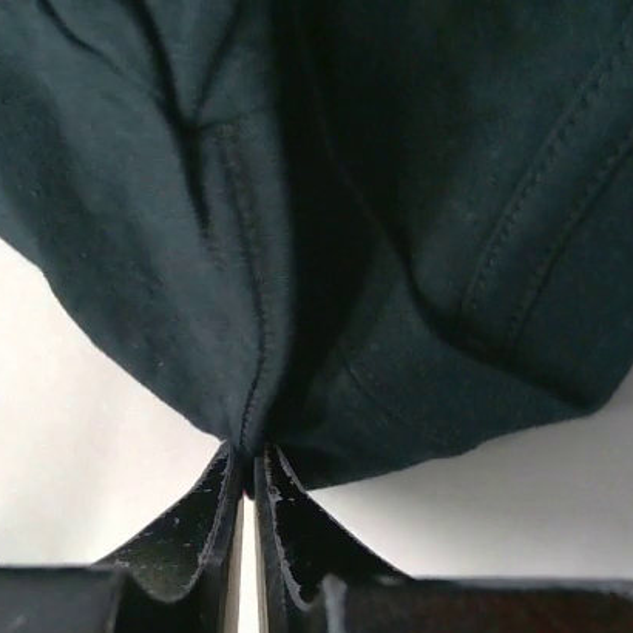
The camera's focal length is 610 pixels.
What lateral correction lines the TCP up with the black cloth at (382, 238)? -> Right 0.028 meters.
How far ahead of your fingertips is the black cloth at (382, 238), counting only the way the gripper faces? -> Approximately 0.023 meters.
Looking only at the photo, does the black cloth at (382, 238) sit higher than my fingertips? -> Yes.
